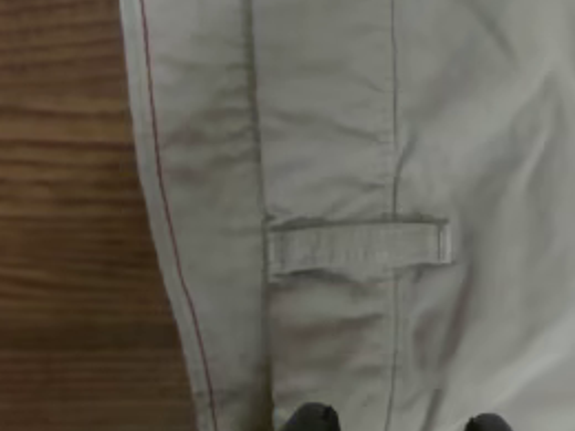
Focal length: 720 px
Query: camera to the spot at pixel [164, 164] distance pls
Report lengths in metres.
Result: 0.224 m
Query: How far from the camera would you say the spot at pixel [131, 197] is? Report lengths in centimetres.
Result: 23.1 cm
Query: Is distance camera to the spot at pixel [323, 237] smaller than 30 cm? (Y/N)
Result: Y
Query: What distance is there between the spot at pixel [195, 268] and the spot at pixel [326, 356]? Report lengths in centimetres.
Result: 4.9 cm
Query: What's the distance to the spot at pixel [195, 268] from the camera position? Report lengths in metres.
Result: 0.228 m
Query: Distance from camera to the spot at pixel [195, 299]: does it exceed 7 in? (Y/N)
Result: Y
